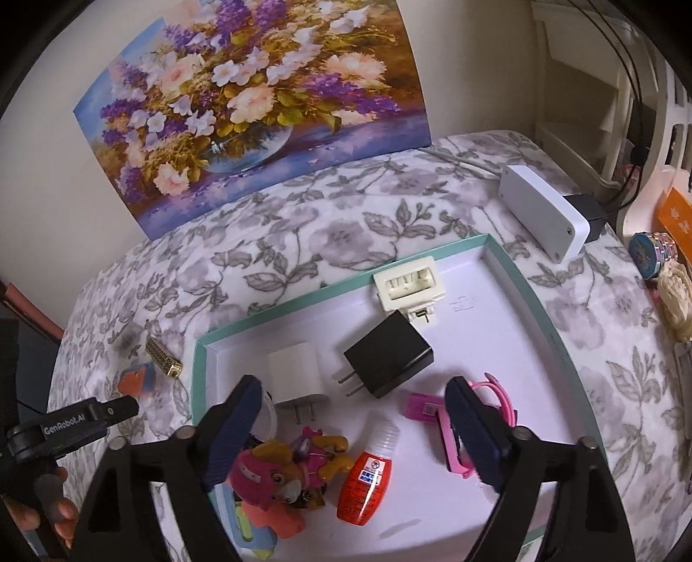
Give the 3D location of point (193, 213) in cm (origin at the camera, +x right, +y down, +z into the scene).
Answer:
(-29.5, -17.1, 41.4)

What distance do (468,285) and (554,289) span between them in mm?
86

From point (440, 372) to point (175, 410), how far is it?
266 mm

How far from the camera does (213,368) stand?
0.232 metres

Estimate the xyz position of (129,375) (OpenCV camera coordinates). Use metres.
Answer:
(-0.284, 0.091, 0.245)

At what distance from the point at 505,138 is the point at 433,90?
141 millimetres

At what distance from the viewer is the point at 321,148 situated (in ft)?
1.136

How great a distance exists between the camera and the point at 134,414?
6.06 inches

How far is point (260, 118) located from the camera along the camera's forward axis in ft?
0.990

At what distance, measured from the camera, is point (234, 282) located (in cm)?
29.3

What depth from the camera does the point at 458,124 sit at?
35.3 cm

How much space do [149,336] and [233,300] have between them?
162 mm

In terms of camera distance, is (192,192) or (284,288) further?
(192,192)

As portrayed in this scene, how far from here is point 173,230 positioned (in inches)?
17.14

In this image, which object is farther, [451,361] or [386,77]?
[386,77]

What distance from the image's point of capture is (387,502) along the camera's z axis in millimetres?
144

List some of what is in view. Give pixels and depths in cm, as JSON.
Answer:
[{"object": "white box", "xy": [540, 215], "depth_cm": 19.8}, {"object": "flower painting", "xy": [259, 108], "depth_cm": 28.9}, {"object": "white charger", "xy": [294, 371], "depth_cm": 18.5}, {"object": "plush toy", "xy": [285, 471], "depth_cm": 12.6}, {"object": "pink watch", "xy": [501, 402], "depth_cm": 13.5}, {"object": "black charger", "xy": [391, 354], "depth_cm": 17.2}]

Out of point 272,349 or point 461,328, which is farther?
point 272,349
